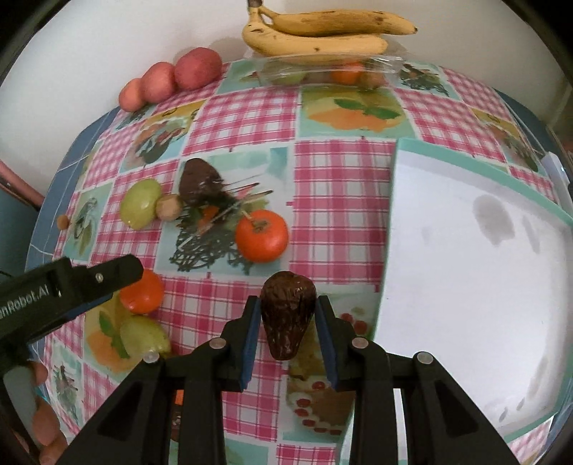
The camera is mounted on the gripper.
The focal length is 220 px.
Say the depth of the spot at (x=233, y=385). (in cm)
6.3 centimeters
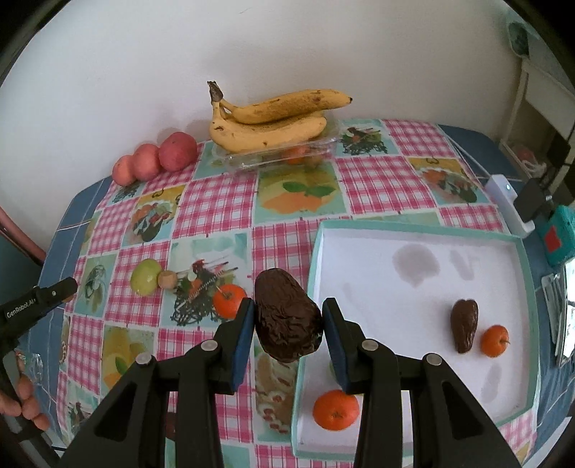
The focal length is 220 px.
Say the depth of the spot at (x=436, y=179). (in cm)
27.3 centimeters
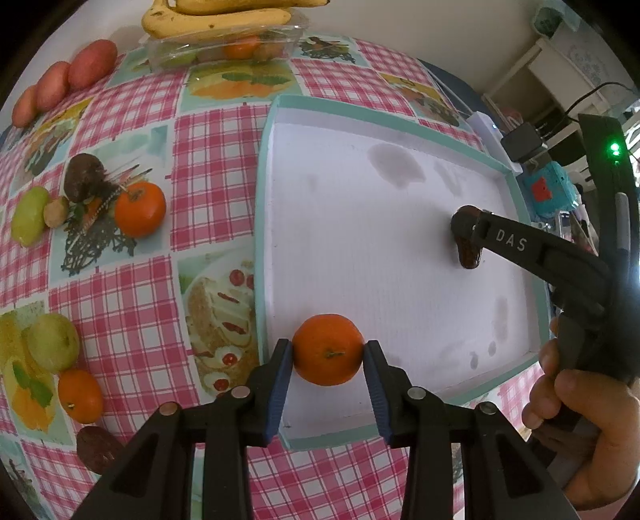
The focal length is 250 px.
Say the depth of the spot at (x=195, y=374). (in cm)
12.6 centimeters
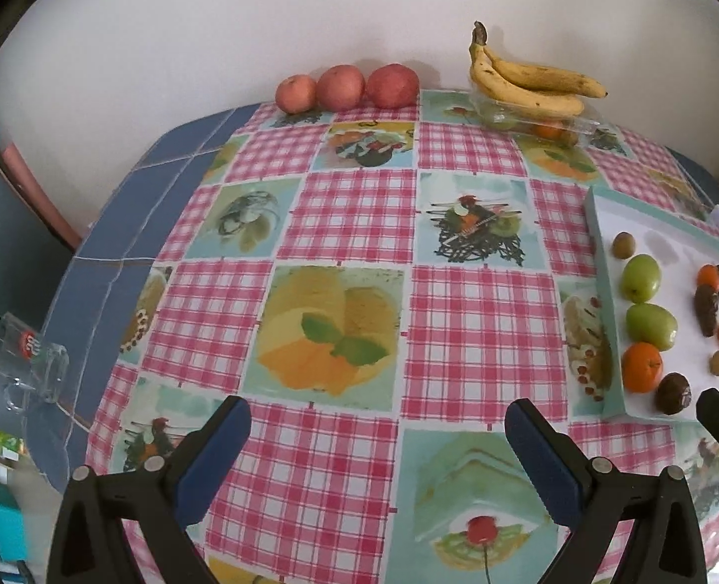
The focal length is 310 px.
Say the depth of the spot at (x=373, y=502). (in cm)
16.2 centimeters
